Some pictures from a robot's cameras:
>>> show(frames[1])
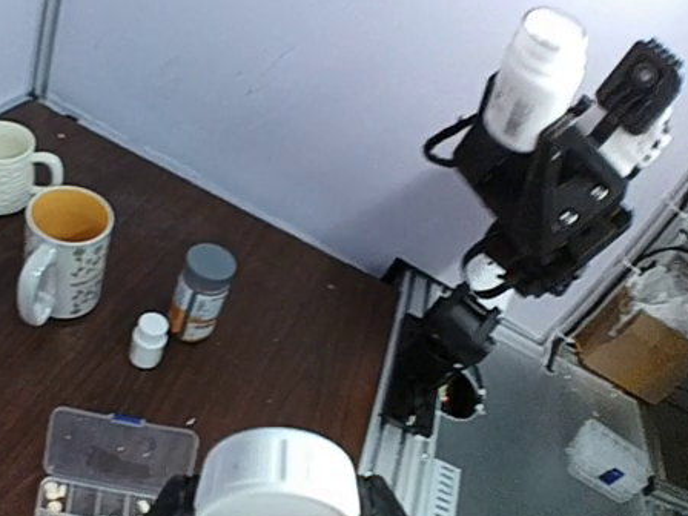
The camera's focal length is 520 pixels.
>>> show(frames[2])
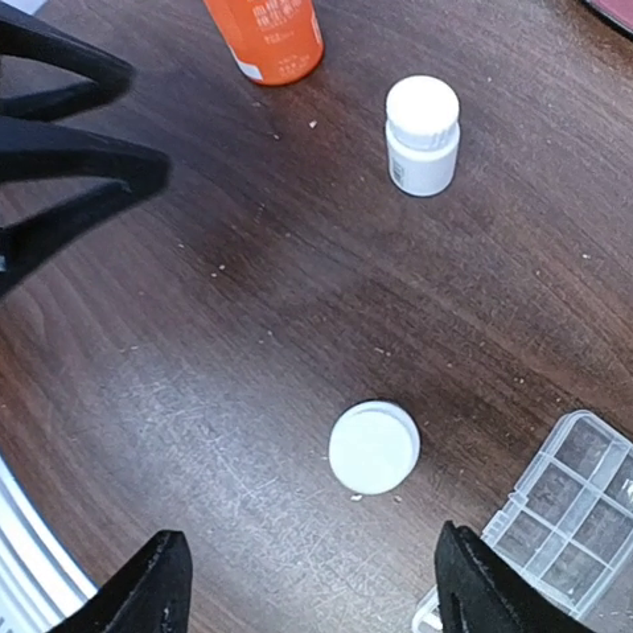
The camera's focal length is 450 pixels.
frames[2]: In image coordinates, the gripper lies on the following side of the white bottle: left.
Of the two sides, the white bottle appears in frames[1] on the right.
